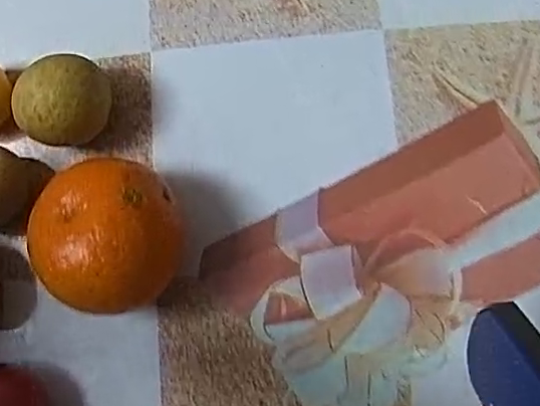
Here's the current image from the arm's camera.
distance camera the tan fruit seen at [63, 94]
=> roughly 15.4 centimeters
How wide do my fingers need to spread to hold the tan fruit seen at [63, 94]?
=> roughly 2.7 centimeters
